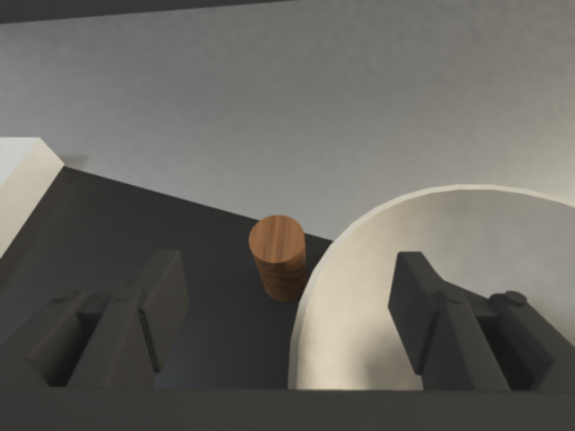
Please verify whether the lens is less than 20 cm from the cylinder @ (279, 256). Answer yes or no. Yes
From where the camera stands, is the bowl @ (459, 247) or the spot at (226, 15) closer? bowl @ (459, 247)
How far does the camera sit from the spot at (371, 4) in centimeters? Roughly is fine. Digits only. 37
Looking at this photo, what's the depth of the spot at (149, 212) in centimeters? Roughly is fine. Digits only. 21
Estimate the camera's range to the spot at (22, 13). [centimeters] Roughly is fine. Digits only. 41
